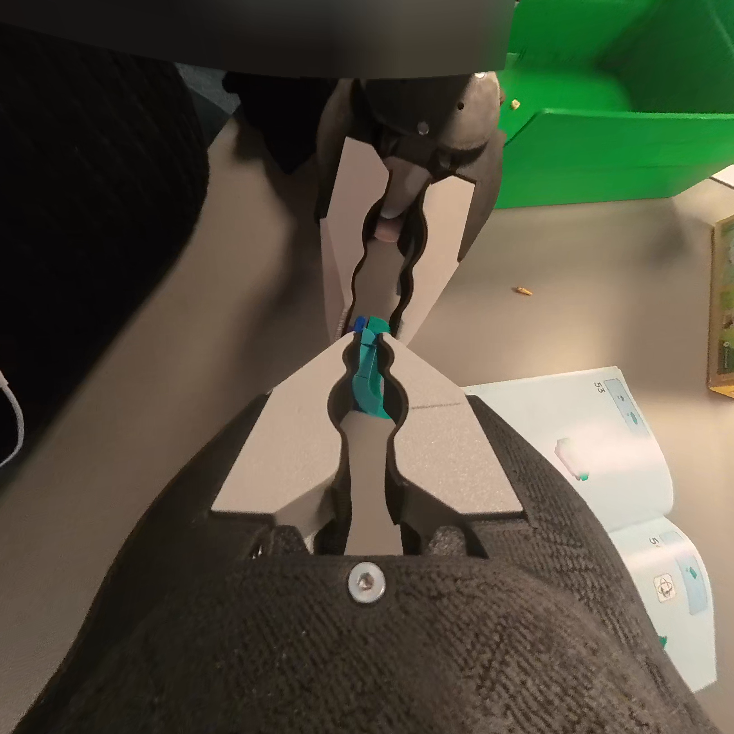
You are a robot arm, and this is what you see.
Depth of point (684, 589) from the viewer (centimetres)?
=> The camera is 22.7 centimetres from point (684, 589).
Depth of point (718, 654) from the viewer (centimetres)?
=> The camera is 24.1 centimetres from point (718, 654).
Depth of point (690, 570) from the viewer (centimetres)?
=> The camera is 23.1 centimetres from point (690, 570).
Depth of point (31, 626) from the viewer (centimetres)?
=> The camera is 17.2 centimetres from point (31, 626).
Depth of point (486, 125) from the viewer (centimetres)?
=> The camera is 15.5 centimetres from point (486, 125).
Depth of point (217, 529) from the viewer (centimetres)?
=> The camera is 6.2 centimetres from point (217, 529).
